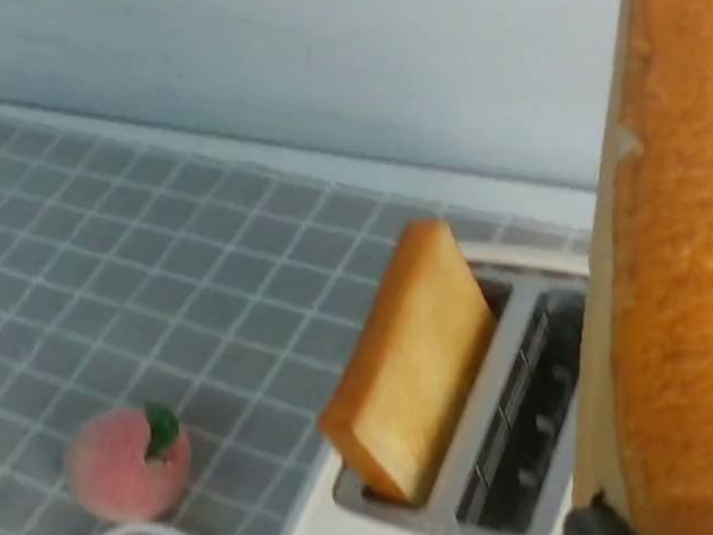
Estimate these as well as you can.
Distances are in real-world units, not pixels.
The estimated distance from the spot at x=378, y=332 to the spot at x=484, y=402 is 57 millimeters.
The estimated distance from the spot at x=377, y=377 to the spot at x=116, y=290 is 421 millimeters.
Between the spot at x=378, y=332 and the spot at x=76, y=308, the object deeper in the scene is the spot at x=76, y=308.
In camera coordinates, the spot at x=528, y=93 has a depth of 691 millimeters.
